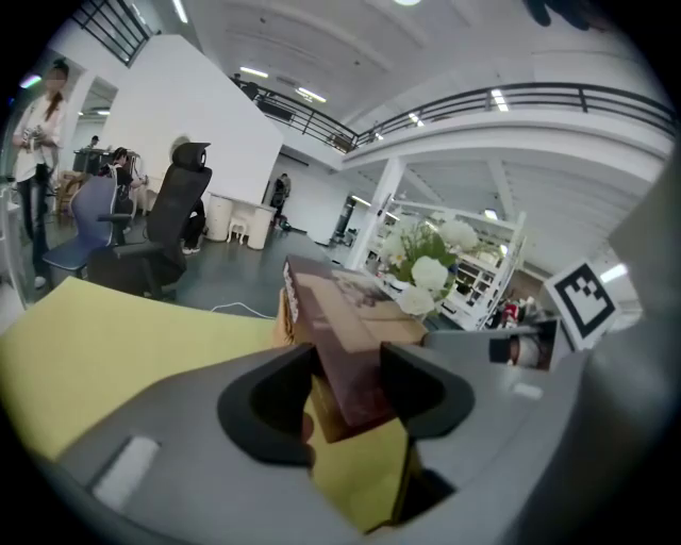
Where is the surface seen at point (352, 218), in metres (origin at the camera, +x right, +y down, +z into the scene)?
(0.370, -1.760, 5.889)

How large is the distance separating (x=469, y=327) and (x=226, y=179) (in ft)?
12.64

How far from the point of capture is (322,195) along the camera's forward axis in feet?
17.34

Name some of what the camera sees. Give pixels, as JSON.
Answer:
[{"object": "railed balcony", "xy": [511, 101]}]

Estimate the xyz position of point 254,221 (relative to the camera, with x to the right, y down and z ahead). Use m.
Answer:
(-1.443, -0.714, 2.392)

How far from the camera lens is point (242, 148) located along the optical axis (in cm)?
207.4

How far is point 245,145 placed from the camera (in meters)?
2.08

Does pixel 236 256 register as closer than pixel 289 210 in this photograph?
Yes

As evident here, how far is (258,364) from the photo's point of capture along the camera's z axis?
6.2cm

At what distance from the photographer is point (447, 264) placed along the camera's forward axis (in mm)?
238

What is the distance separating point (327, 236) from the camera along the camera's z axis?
5.99m

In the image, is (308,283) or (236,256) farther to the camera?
(236,256)

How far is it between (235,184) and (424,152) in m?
3.01

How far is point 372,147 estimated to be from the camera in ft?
9.59

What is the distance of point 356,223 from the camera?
231.62 inches

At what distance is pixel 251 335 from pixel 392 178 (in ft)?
9.74

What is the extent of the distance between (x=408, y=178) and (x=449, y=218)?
3.69m

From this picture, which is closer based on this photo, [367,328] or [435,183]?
[367,328]
